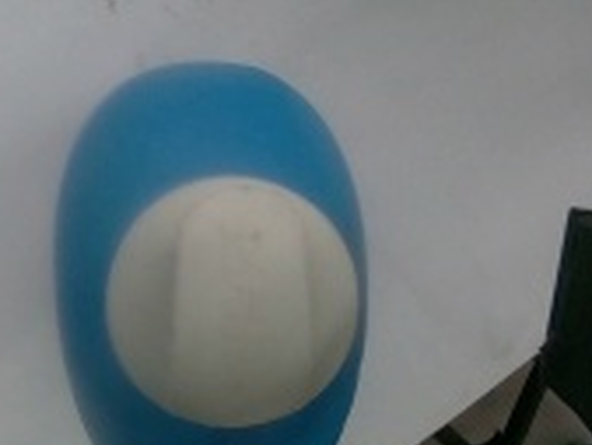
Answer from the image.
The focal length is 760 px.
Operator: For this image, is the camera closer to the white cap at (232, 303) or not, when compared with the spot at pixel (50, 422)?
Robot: Yes
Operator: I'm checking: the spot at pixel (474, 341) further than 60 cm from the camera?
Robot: No
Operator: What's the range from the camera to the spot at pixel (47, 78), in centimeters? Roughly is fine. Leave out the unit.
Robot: 27
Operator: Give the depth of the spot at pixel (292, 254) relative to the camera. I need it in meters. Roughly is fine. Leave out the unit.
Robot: 0.09
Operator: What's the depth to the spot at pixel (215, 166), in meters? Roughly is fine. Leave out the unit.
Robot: 0.10
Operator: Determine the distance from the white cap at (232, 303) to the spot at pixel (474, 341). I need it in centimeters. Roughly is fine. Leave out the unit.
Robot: 24
